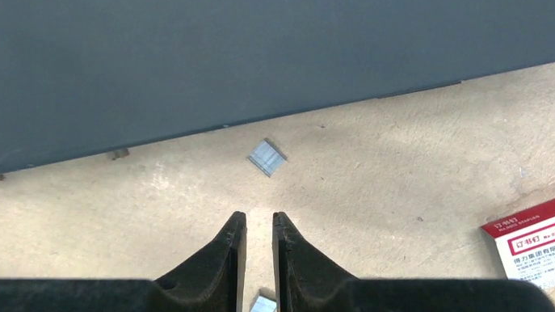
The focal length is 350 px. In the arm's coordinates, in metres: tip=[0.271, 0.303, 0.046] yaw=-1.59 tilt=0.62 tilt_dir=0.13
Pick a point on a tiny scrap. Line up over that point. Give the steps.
Tiny scrap: pixel (266, 157)
Going straight down, the gripper lands at: (266, 193)
Error right in the image ≈ 0.001 m
Error up in the image ≈ 0.019 m
Image right, in the arm's axes = (cos(yaw), sin(yaw)) = (cos(-1.59), sin(-1.59)) = (-0.019, -1.000)
Image up, in the arm's axes = (-sin(yaw), cos(yaw)) = (1.000, -0.019)
Move = error right * image right + error up * image up = 0.001 * (-0.019, -1.000) + 0.019 * (1.000, -0.019) = (0.019, -0.001) m
Goal = tip + move = (0.271, 0.303) + (0.019, -0.001) = (0.290, 0.302) m
Distance to move = sqrt(0.019^2 + (-0.001)^2) = 0.019 m
Lined up to begin with (within 0.02 m)? 0.019 < 0.02, so yes
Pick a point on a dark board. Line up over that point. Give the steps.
Dark board: pixel (69, 71)
Going straight down, the gripper lands at: (266, 193)
Error right in the image ≈ -0.068 m
Error up in the image ≈ 0.060 m
Image right, in the arm's axes = (cos(yaw), sin(yaw)) = (cos(-1.59), sin(-1.59)) = (-0.019, -1.000)
Image up, in the arm's axes = (-sin(yaw), cos(yaw)) = (1.000, -0.019)
Move = error right * image right + error up * image up = -0.068 * (-0.019, -1.000) + 0.060 * (1.000, -0.019) = (0.061, 0.067) m
Goal = tip + move = (0.271, 0.303) + (0.061, 0.067) = (0.332, 0.370) m
Distance to move = sqrt(0.061^2 + 0.067^2) = 0.091 m
Lined up to begin with (within 0.02 m)? 0.091 >= 0.02, so no
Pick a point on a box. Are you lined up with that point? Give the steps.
Box: pixel (544, 237)
Going straight down, the gripper lands at: (266, 193)
Error right in the image ≈ 0.133 m
Error up in the image ≈ -0.013 m
Image right, in the arm's axes = (cos(yaw), sin(yaw)) = (cos(-1.59), sin(-1.59)) = (-0.019, -1.000)
Image up, in the arm's axes = (-sin(yaw), cos(yaw)) = (1.000, -0.019)
Move = error right * image right + error up * image up = 0.133 * (-0.019, -1.000) + (-0.013) * (1.000, -0.019) = (-0.016, -0.133) m
Goal = tip + move = (0.271, 0.303) + (-0.016, -0.133) = (0.255, 0.170) m
Distance to move = sqrt((-0.016)^2 + (-0.133)^2) = 0.134 m
Lined up (within 0.02 m)? 0.134 >= 0.02, so no
